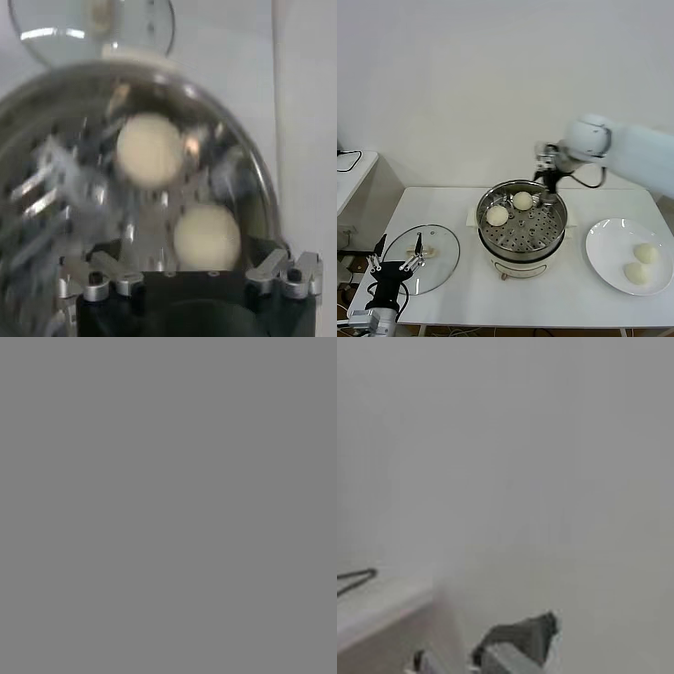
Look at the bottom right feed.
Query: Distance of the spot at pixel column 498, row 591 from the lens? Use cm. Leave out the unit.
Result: 71.4
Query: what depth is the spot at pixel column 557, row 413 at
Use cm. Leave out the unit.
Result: 67.3
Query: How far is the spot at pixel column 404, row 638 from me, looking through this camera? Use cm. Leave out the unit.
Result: 75.5
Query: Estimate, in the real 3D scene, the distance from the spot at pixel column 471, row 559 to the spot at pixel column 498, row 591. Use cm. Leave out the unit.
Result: 4.3
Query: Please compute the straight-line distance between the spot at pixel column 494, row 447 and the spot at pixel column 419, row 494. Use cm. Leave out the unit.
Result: 9.5
